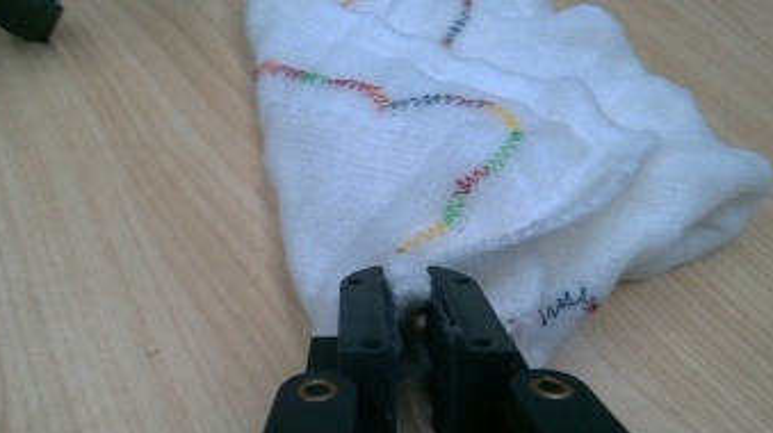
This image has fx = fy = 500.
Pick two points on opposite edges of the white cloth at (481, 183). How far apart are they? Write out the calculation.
Physical size ≈ 12.5 cm
Edges: (274, 183), (771, 183)
Size in pixels = 771 - 274 = 497 px
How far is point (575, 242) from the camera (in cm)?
10.7
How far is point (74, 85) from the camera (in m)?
0.164
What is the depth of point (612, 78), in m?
0.152
